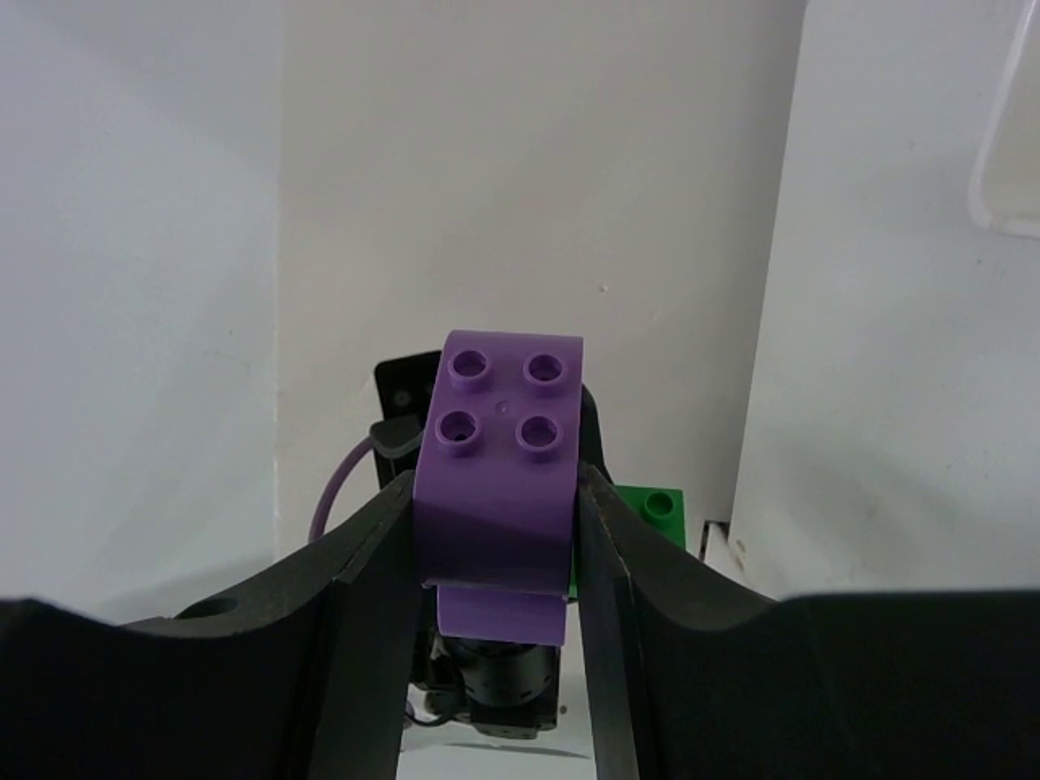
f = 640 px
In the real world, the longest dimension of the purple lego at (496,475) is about 2.9 inches.
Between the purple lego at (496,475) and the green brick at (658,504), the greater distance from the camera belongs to the green brick.
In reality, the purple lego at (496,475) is 1.2 inches wide.
